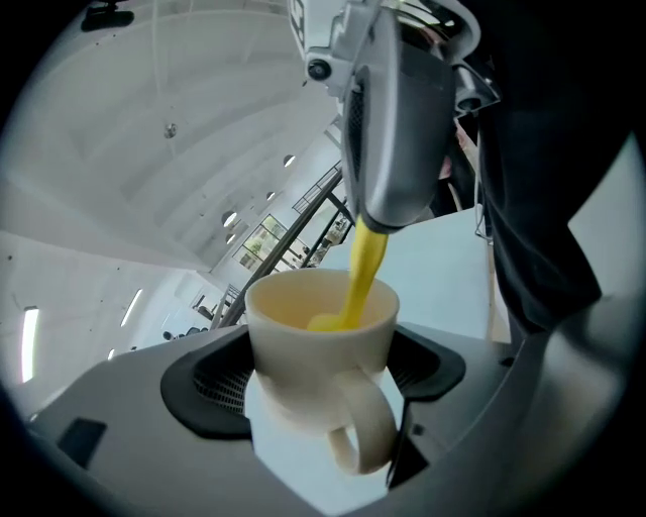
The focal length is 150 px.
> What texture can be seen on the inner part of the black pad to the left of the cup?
A fine grid or mesh
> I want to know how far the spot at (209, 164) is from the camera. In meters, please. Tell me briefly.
From the viewpoint of this photo, the spot at (209, 164) is 2.97 m away.
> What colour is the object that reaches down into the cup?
It is yellow.
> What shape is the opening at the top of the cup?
Round
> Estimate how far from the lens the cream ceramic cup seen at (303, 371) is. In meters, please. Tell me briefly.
The distance between the lens and the cream ceramic cup seen at (303, 371) is 0.05 m.
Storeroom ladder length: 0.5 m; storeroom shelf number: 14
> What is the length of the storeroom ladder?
0.5 m
